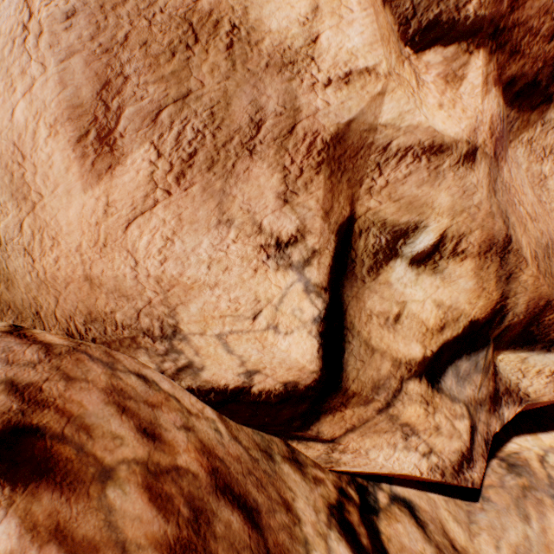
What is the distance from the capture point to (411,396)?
10.0 feet

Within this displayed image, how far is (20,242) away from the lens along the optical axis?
2.37 metres

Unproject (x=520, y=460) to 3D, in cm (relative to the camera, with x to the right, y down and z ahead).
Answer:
(414, 311, 470)

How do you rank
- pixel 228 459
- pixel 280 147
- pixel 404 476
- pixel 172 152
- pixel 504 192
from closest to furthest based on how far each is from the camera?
1. pixel 172 152
2. pixel 280 147
3. pixel 228 459
4. pixel 504 192
5. pixel 404 476

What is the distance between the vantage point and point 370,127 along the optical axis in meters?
2.65

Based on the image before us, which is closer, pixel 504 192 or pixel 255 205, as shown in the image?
pixel 255 205

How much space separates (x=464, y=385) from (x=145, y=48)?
4692 millimetres

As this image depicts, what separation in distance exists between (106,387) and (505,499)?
576 centimetres

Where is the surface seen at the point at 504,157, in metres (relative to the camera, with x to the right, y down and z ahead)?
(2.73, -1.43, 3.32)

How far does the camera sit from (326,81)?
2467 millimetres

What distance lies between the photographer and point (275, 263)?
2.45 metres

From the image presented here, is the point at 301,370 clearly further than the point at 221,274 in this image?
Yes

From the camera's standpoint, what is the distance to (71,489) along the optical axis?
5.14 ft

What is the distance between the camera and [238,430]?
2.96 m

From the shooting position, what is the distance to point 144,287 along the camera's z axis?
2.35 meters

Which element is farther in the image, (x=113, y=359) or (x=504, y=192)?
(x=504, y=192)

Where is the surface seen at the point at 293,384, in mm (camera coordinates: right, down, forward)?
(162, 1037, 2666)

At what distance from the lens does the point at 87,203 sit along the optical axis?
219 cm

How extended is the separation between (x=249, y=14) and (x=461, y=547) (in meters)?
6.41

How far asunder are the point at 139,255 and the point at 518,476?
643 cm

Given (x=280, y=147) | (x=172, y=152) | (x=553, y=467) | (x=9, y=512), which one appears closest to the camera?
(x=9, y=512)

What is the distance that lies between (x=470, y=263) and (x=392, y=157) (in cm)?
147

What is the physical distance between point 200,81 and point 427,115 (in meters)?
2.11
